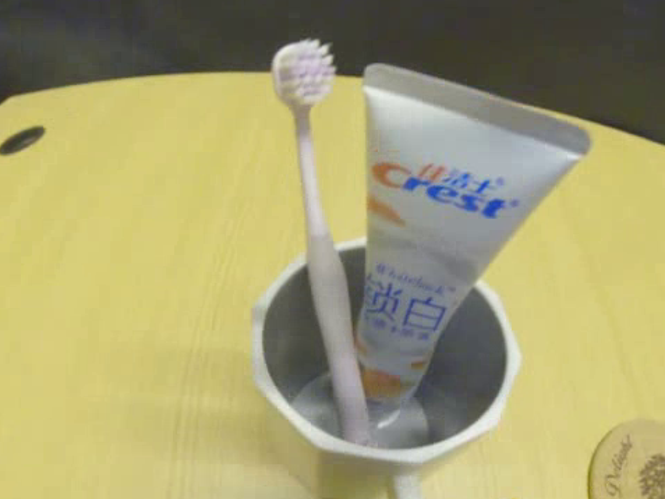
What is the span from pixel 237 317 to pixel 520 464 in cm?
18.7

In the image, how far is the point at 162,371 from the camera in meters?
0.226

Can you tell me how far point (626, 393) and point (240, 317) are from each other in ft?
0.826

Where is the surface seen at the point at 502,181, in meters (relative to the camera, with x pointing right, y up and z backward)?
(0.036, 0.018, -0.092)

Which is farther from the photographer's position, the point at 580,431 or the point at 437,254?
the point at 580,431

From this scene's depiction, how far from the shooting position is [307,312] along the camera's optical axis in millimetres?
171

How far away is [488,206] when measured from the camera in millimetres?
97

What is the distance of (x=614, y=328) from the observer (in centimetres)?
26.9

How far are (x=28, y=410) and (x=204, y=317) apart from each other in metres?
0.128

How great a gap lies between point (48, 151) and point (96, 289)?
256mm

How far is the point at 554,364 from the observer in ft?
0.799

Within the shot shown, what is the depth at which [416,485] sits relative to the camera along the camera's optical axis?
109mm

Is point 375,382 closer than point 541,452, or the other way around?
point 375,382

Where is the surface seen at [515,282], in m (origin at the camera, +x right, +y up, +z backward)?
(0.128, -0.023, -0.296)

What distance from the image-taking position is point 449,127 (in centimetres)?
9.1

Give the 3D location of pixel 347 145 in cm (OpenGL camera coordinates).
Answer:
(1.2, 11.3, -41.6)

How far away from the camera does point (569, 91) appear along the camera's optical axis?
1.717 ft

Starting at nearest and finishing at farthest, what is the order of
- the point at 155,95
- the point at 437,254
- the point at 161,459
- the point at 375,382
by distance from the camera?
1. the point at 437,254
2. the point at 375,382
3. the point at 161,459
4. the point at 155,95

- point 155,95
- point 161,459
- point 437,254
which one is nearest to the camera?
point 437,254

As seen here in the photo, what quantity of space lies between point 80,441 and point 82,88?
56.4cm

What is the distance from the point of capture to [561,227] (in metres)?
0.349

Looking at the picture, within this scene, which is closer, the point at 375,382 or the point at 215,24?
the point at 375,382

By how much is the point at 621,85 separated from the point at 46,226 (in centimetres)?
68.8
